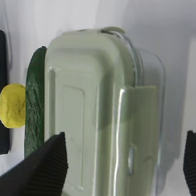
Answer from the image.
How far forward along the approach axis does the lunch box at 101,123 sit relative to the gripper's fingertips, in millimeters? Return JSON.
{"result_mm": 21}

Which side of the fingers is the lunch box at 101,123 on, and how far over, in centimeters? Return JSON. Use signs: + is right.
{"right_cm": -1.3}

